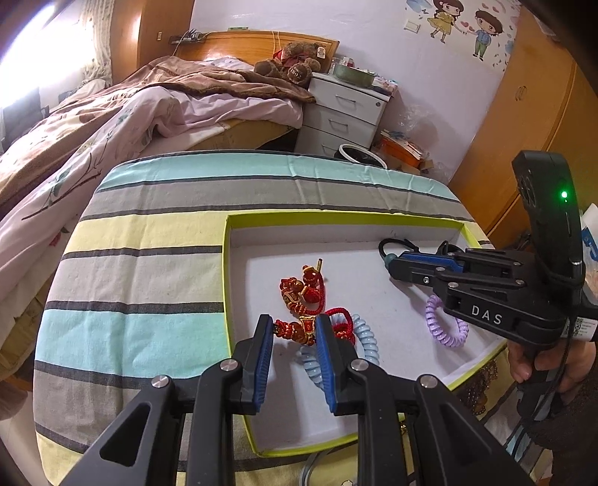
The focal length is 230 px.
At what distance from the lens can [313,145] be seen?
113.5 centimetres

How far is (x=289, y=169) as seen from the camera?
26.8cm

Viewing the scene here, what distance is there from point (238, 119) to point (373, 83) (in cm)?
73.5

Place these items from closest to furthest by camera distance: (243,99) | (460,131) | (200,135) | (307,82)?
(200,135) → (243,99) → (307,82) → (460,131)

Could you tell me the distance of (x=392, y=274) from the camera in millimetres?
181

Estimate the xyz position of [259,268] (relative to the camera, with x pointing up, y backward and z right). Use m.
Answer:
(-0.005, -0.172, -0.028)

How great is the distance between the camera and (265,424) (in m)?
0.104

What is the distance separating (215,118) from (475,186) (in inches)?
49.28

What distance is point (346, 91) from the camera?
2.808 feet

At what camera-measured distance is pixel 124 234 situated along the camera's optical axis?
0.162 metres

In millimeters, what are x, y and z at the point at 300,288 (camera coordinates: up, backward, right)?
(-18, -151, 3)

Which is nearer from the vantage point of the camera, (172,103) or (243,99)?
(172,103)

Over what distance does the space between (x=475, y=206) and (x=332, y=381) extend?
3.973ft

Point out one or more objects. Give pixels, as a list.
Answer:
- purple coil tie [446, 328]
- gold chain [482, 385]
- pale blue coil tie [368, 336]

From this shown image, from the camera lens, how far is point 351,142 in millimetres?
1052

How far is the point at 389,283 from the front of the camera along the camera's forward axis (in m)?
0.187

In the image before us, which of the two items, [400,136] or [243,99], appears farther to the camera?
[400,136]

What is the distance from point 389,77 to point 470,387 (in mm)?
1614
